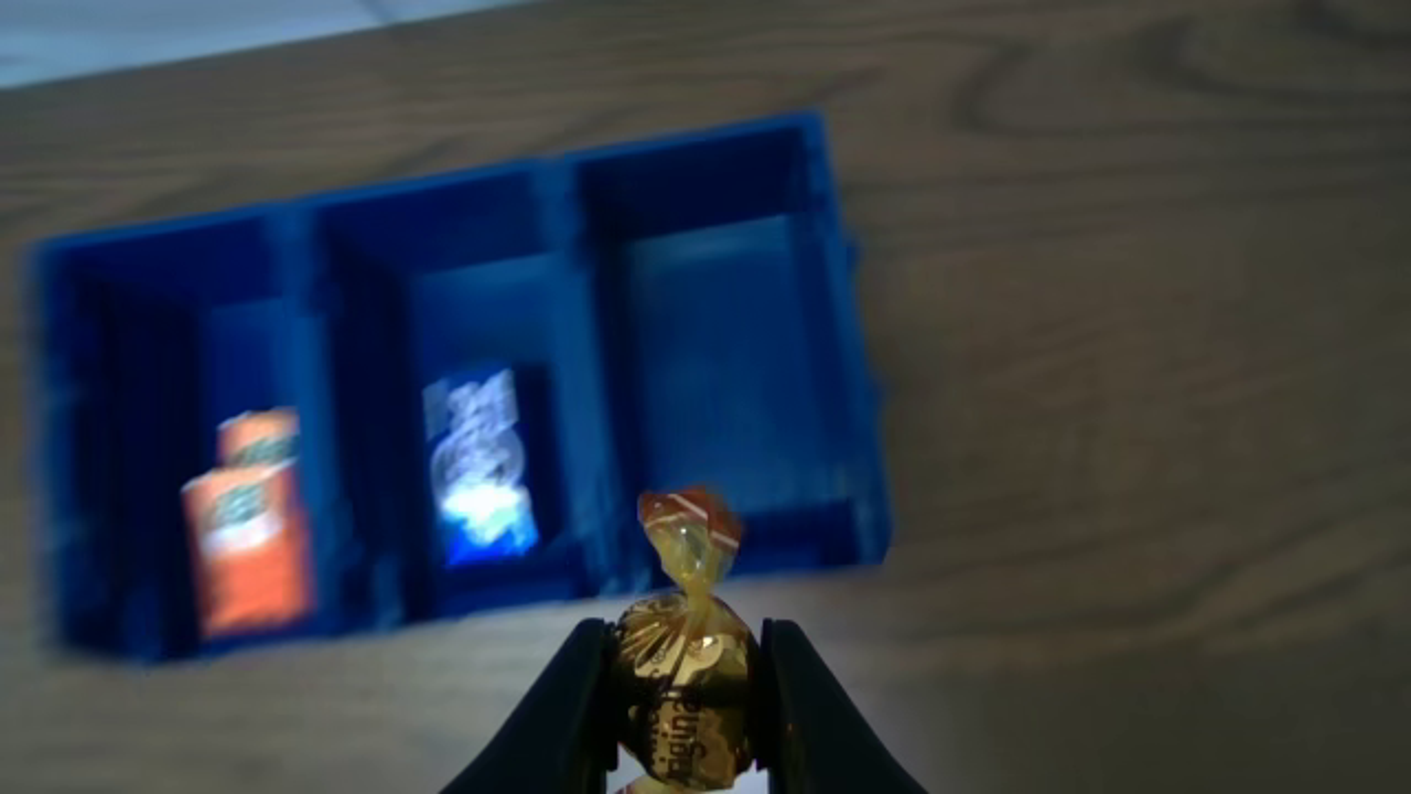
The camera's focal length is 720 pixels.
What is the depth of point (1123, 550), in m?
0.314
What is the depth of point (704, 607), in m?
0.086
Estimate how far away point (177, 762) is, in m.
0.317
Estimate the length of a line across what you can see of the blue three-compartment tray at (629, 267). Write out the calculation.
Actual span ≈ 16.8 cm
Edges: (419, 180), (478, 608)
Span in pixels = √((478 − 419)² + (608 − 180)²) = 432 px
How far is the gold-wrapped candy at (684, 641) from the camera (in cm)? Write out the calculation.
Actual span ≈ 1.6 cm
Edges: (618, 641), (755, 641)
Span in pixels = 755 − 618 = 137 px
Distance = focal length × actual span / span in pixels = 720 × 1.6 / 137 = 8.4 cm
